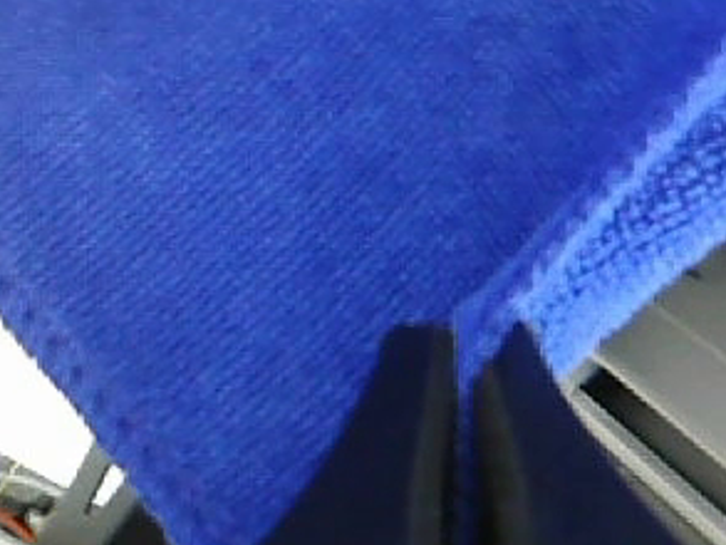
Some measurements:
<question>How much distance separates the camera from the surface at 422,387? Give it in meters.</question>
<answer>It's roughly 0.10 m from the lens.</answer>
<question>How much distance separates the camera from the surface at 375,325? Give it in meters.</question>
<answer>It's roughly 0.13 m from the lens.</answer>
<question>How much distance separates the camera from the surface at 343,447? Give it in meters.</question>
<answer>It's roughly 0.10 m from the lens.</answer>
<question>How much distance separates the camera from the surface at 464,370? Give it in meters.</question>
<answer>It's roughly 0.11 m from the lens.</answer>
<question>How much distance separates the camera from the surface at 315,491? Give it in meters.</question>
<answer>It's roughly 0.09 m from the lens.</answer>
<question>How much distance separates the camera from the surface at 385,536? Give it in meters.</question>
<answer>It's roughly 0.08 m from the lens.</answer>
